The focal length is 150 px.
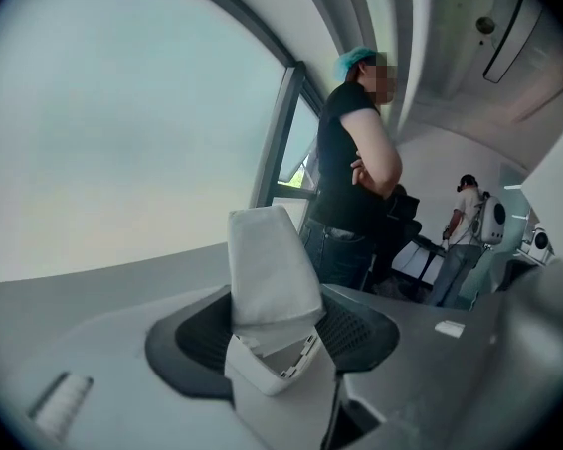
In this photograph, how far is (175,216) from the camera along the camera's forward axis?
1.966 ft

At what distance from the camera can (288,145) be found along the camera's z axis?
3.987 ft

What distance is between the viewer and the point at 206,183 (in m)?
0.669

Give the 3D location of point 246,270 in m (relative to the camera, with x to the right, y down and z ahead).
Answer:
(-0.023, 0.030, 0.094)

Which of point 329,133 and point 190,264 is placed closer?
point 190,264

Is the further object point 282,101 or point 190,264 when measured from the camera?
point 282,101

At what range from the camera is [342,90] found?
31.7 centimetres

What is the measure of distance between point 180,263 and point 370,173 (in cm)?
47.6

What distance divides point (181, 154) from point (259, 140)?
484 millimetres

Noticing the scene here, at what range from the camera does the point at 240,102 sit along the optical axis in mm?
621

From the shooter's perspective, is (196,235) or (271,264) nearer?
(271,264)

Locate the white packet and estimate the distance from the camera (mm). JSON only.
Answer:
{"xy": [270, 266], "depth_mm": 95}

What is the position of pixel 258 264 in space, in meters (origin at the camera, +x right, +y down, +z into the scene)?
(-0.015, 0.026, 0.096)

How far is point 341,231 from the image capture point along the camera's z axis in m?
0.381

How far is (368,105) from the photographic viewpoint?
0.283 metres

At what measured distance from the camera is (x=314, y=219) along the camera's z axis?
449 millimetres

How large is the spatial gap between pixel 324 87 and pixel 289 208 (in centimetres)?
113.3

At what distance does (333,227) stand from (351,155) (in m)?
0.207
